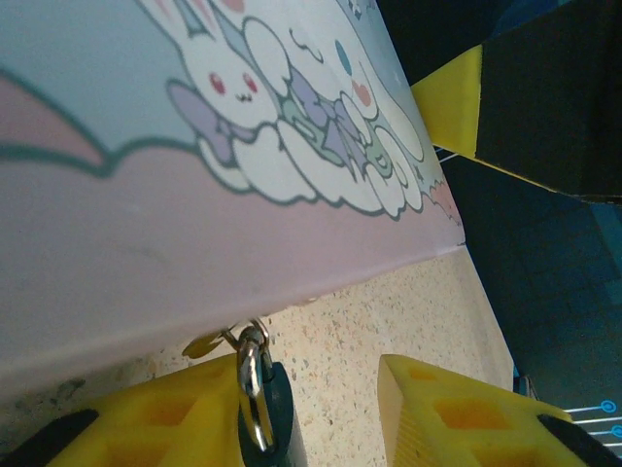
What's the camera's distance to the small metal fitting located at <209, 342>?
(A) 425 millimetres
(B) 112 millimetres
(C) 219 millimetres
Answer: (B) 112 millimetres
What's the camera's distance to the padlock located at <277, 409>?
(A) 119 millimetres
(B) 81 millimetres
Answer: (B) 81 millimetres
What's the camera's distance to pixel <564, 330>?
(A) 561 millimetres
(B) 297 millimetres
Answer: (A) 561 millimetres
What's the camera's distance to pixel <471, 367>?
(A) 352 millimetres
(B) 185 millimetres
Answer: (A) 352 millimetres
